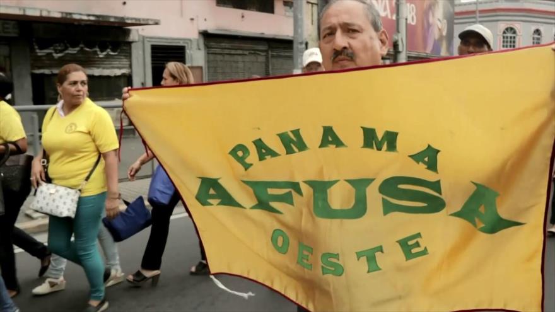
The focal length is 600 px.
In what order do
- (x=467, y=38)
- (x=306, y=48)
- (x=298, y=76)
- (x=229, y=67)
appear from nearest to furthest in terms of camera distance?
(x=298, y=76) < (x=467, y=38) < (x=306, y=48) < (x=229, y=67)

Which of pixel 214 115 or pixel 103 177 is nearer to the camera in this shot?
pixel 214 115

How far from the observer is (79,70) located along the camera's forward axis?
4.12 m

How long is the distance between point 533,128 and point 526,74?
6.2 inches

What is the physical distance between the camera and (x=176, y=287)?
190 inches

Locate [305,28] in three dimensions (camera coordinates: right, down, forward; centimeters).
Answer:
(54, -245, 1145)

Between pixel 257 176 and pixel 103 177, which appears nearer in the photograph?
pixel 257 176

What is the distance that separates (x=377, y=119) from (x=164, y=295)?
131 inches

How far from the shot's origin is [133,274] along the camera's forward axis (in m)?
4.87

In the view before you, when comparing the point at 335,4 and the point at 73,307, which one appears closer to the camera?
the point at 335,4

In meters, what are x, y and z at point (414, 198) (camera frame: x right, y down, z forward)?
(0.40, 0.12, 1.77)

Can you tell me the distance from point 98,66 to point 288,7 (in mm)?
8399

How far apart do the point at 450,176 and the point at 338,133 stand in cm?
35

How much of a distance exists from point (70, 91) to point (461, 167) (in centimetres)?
298

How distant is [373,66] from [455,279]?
674 millimetres

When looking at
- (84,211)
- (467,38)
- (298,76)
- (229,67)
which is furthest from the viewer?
(229,67)

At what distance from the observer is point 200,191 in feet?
7.00

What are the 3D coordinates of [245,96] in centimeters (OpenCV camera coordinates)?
(-11, -20, 200)

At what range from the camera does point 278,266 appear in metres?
1.96

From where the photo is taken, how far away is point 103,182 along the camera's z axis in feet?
13.6

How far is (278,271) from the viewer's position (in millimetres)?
1964

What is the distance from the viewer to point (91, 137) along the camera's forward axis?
3.98 meters

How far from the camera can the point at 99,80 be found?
15.7 meters
